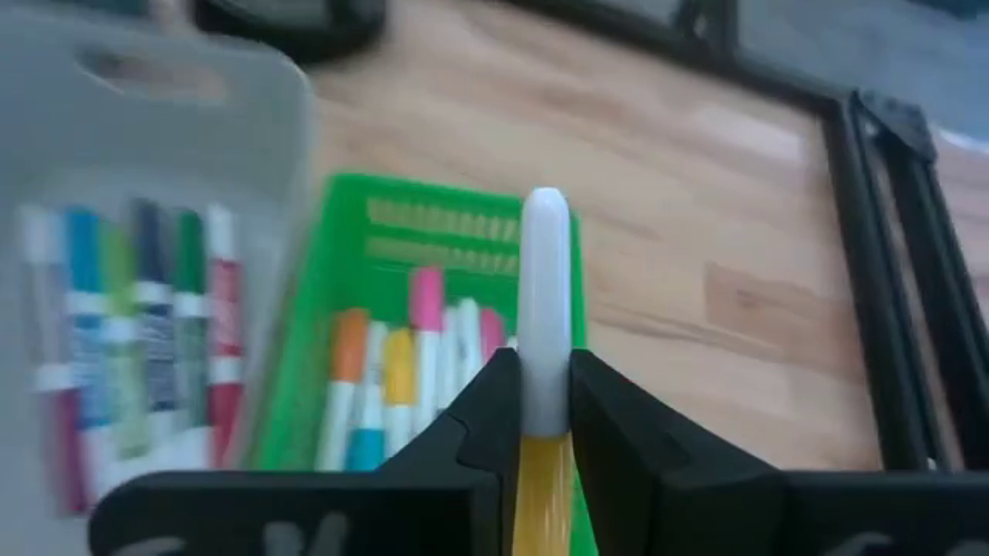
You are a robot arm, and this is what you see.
the green tray at x=425, y=232 sideways correction (centimetres): left 4.3
jaw tip to the marker at x=544, y=286 distance (centimetres): 1.8
the green tray at x=425, y=232 approach depth from fingertips (centimetres): 12.7
